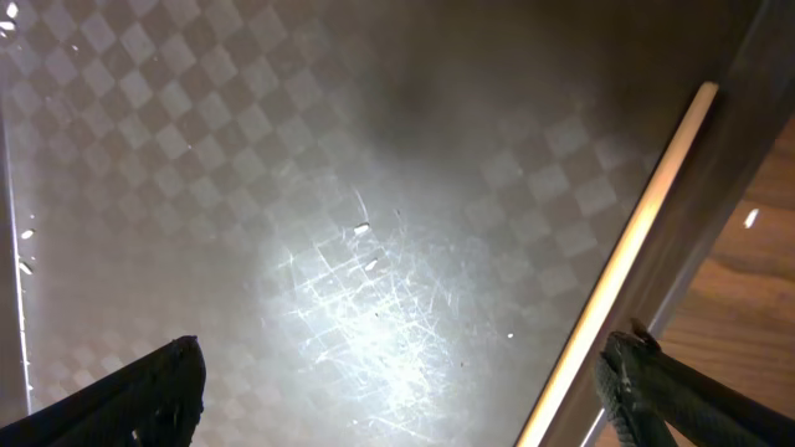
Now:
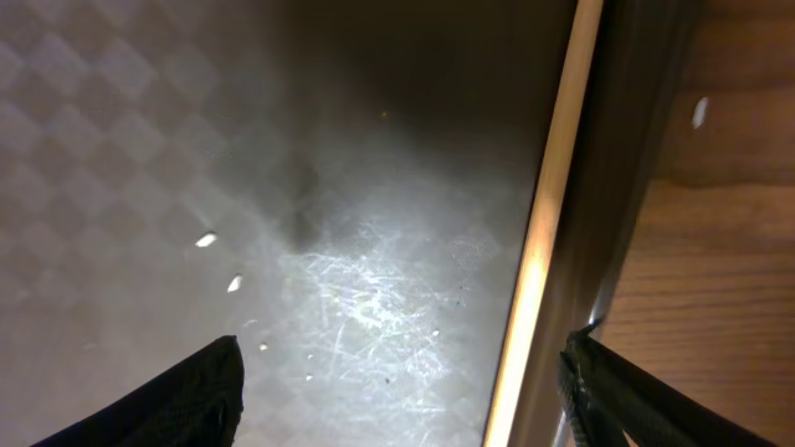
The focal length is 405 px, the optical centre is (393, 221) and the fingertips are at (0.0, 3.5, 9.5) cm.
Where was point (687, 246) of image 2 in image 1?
[720, 313]
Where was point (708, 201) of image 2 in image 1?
[744, 283]
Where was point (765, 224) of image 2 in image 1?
[785, 310]
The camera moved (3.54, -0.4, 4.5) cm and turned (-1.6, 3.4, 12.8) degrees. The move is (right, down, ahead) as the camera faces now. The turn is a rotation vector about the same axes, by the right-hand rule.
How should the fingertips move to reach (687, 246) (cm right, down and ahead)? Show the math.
Same point in image 1: (720, 313)
Lens distortion: small
Without the rotation = (720, 313) rotated by (1.6, -3.4, -12.8) degrees = (691, 229)
Parallax in y = 229 − 246 = -17 px
Pixels from centre = 229 − 221 = 8 px
Depth = (focal length × move down − pixels from centre × move ahead) ÷ parallax = (405 × (-0.4) − 8 × 4.5) ÷ (-17) = (-162 − 36) ÷ (-17) = -198 ÷ (-17) = 11.6 cm
Right of the camera = (x − centre x) × depth ÷ focal length = (687 − 393) × 11.6 ÷ 405 = 8.4 cm
Down from the camera = (y − centre y) × depth ÷ focal length = (246 − 221) × 11.6 ÷ 405 = 0.7 cm
Offset = (right, down, depth) − fingertips = (8.4, 0.7, 11.6) − (0.0, 3.5, 9.5) = (8.4, -2.8, 2.1) cm
If I closed now, would that point be between the fingertips? no
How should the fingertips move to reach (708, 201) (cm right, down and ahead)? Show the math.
Same point in image 1: (744, 283)
Lens distortion: small
Without the rotation = (744, 283) rotated by (1.6, -3.4, -12.8) degrees = (707, 196)
Parallax in y = 196 − 201 = -5 px, too small to triangulate
Depth by eye ≈ 11.4 cm
Right of the camera = (x − centre x) × depth ÷ focal length = (708 − 393) × 11.4 ÷ 405 = 8.9 cm
Down from the camera = (y − centre y) × depth ÷ focal length = (201 − 221) × 11.4 ÷ 405 = -0.6 cm
Offset = (right, down, depth) − fingertips = (8.9, -0.6, 11.4) − (0.0, 3.5, 9.5) = (8.9, -4.1, 1.9) cm
If I closed now, would that point be between the fingertips? no
